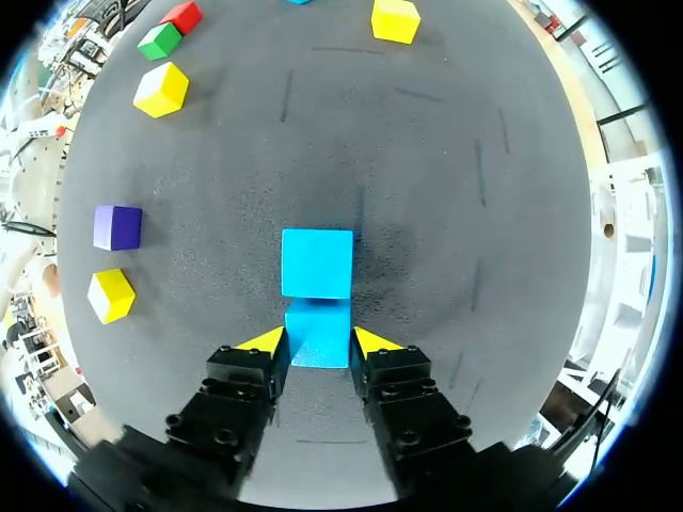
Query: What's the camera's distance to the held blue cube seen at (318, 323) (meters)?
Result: Along the camera's viewing axis, the held blue cube seen at (318, 323) is 0.090 meters out.
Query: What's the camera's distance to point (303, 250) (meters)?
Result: Along the camera's viewing axis, point (303, 250) is 0.092 meters out.
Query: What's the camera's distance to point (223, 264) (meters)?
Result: Along the camera's viewing axis, point (223, 264) is 0.124 meters out.
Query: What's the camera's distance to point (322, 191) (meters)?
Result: Along the camera's viewing axis, point (322, 191) is 0.120 meters out.
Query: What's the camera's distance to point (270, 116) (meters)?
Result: Along the camera's viewing axis, point (270, 116) is 0.118 meters out.
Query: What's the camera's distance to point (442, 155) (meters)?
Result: Along the camera's viewing axis, point (442, 155) is 0.116 meters out.
